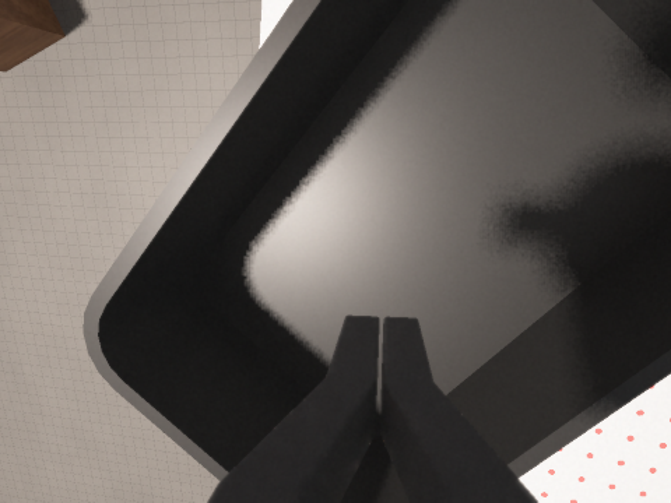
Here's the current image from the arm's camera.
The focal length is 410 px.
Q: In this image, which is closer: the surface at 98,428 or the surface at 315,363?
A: surface at 315,363
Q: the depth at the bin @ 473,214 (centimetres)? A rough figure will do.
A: 22
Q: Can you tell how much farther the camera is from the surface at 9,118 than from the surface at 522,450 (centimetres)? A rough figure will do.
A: 13
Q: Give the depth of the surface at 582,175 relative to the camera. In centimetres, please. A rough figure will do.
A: 20
